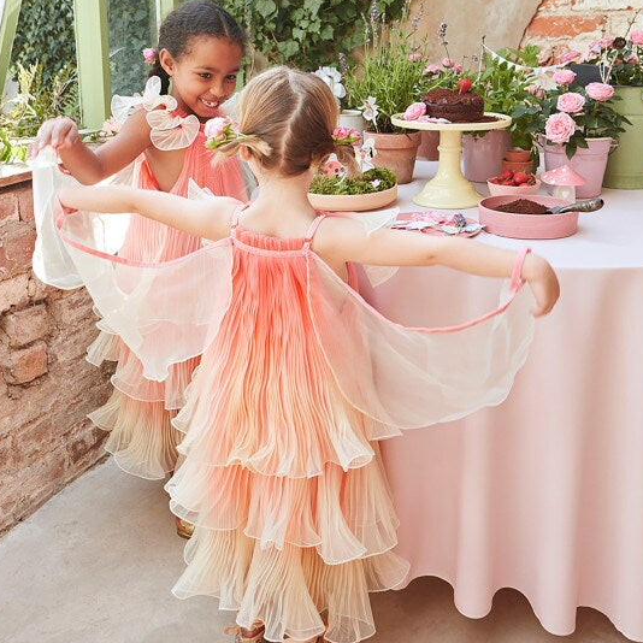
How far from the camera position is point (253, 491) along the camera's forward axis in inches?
67.0

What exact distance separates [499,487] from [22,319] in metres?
1.48

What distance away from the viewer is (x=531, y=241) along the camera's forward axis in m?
1.85

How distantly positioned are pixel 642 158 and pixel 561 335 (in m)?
1.00

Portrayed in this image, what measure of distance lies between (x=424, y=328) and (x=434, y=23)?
95.8 inches

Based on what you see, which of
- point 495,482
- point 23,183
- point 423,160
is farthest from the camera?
point 423,160

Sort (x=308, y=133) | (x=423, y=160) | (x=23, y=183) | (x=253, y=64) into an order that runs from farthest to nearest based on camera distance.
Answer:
(x=253, y=64), (x=423, y=160), (x=23, y=183), (x=308, y=133)

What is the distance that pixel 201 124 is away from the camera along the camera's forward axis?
7.20 feet

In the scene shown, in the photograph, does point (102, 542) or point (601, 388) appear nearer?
point (601, 388)

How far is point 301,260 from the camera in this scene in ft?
4.99

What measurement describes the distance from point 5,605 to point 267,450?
1.01 metres

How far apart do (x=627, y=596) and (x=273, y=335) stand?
101 cm

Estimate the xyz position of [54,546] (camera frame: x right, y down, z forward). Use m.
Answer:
(-0.79, 0.67, 2.36)

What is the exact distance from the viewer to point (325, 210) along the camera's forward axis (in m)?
2.08

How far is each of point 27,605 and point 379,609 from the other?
936mm

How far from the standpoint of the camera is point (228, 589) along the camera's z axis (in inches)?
71.0

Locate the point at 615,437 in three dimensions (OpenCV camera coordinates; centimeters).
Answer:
(64, 25, 171)

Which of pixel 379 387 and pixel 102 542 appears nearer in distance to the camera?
pixel 379 387

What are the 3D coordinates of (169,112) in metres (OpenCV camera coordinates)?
(-0.41, -0.56, 2.10)

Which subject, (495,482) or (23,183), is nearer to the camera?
(495,482)

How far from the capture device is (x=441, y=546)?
6.31 feet

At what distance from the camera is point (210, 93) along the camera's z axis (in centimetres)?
212

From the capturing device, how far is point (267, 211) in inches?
61.1
